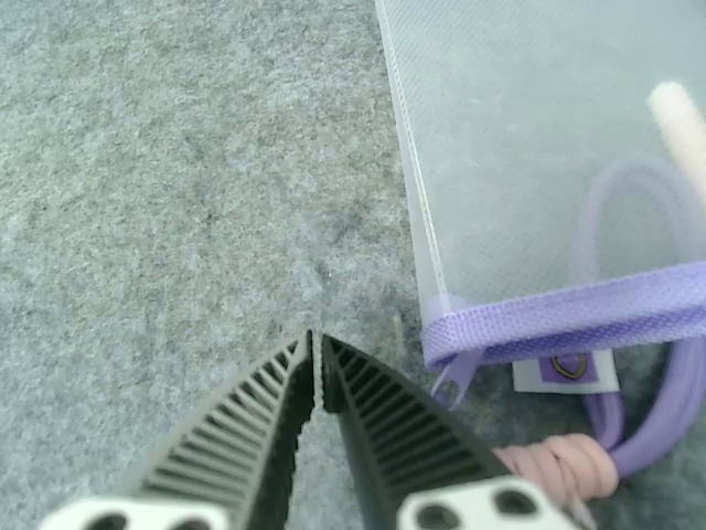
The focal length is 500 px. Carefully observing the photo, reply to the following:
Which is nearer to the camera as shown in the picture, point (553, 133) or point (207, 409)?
point (207, 409)

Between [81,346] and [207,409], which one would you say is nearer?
[207,409]

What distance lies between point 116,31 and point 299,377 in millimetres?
206

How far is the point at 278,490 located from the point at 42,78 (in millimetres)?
231

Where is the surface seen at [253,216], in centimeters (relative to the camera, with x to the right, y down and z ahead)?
(-3.6, -1.8, 18.5)

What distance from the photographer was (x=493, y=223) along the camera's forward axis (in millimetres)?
166

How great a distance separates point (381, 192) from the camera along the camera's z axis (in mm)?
178

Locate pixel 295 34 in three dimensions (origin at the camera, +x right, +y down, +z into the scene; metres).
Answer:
(-0.024, -0.098, 0.214)

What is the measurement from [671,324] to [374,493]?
3.54 inches

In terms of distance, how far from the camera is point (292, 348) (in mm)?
124

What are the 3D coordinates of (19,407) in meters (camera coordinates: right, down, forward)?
(-0.117, 0.050, 0.176)

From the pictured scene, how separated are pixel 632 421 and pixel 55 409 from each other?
18.3 cm

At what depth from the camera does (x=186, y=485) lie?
7.9 cm

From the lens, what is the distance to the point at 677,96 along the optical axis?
17.2 centimetres

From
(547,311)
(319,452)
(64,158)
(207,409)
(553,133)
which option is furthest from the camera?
(64,158)

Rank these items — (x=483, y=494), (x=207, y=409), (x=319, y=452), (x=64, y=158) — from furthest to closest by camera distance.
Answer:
(x=64, y=158)
(x=319, y=452)
(x=207, y=409)
(x=483, y=494)

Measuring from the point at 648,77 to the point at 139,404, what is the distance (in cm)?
20.9

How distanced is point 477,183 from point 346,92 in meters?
0.066

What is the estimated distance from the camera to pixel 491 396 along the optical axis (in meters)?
0.148

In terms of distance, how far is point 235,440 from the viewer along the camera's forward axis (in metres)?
0.090

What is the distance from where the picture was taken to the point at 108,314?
0.182 metres

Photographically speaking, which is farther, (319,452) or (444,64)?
(444,64)

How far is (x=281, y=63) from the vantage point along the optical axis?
209 mm
